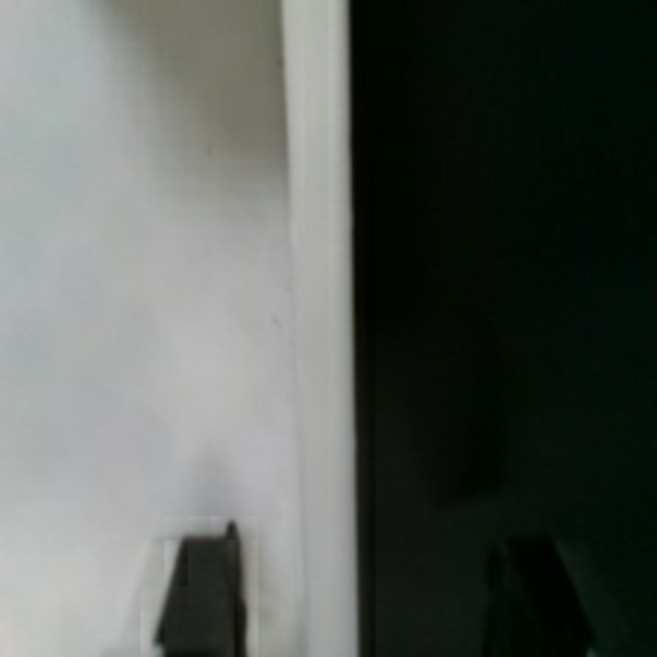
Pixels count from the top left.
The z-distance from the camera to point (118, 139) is 7.2 centimeters.
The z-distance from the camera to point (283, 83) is 7.4 centimeters.
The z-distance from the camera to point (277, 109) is 7.5 centimeters.
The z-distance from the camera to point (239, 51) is 7.3 centimeters.
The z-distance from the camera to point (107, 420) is 7.9 centimeters.
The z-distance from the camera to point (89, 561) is 8.3 centimeters.
